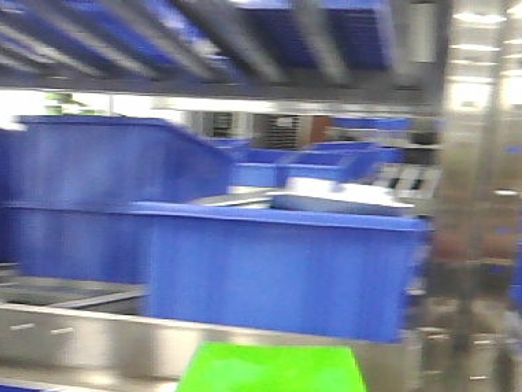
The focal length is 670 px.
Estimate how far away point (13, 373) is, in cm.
93.3
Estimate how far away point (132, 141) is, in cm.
112.5
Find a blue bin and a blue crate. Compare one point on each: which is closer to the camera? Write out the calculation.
Blue bin: at (80, 163), depth ≈ 113.5 cm
Blue crate: at (284, 270), depth ≈ 85.8 cm
Comparison: 85.8 < 113.5
Answer: blue crate
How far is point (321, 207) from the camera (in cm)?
109.5
